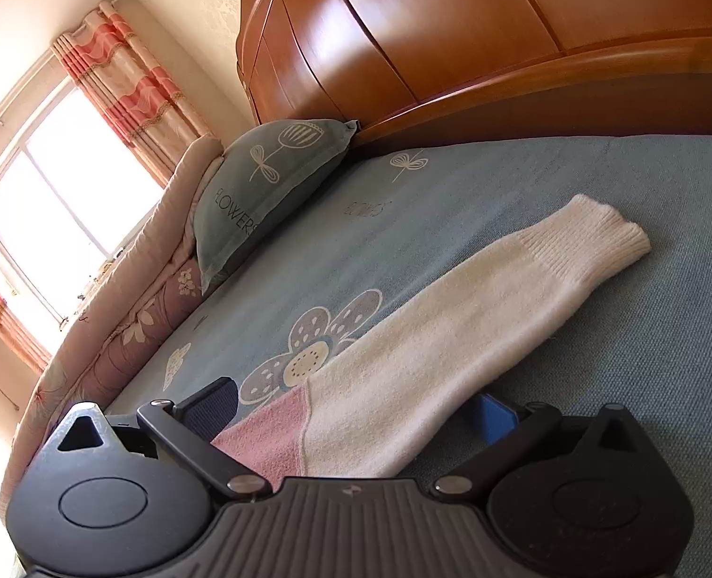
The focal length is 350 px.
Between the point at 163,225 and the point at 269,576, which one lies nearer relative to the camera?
the point at 269,576

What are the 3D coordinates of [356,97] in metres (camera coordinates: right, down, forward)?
(0.001, -0.349, 0.575)

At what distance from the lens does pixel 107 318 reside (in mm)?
736

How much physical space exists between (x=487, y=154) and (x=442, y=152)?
0.109 metres

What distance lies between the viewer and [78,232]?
6.503 feet

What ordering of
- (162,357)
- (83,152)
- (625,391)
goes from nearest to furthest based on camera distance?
(625,391) < (162,357) < (83,152)

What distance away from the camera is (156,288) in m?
0.771

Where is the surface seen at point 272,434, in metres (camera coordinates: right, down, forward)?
(-0.055, 0.095, 0.213)

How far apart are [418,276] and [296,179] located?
47.7 centimetres

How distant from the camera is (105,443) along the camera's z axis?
0.060 metres

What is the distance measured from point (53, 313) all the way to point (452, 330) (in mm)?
2997

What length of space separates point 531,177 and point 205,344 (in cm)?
47.0

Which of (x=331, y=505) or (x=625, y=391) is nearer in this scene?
(x=331, y=505)

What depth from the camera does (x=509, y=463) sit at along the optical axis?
0.211ft

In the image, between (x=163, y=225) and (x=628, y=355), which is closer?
(x=628, y=355)

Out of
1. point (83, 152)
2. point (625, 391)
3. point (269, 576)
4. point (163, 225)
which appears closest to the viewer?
point (269, 576)

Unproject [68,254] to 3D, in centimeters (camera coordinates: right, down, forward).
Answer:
(-215.5, -28.9, 198.2)

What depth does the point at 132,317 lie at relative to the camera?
0.767 m

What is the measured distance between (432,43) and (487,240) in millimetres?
279

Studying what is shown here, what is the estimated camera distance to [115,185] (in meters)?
2.024

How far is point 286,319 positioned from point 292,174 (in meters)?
0.390

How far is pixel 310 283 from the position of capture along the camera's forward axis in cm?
39.1

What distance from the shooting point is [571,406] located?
0.111 meters
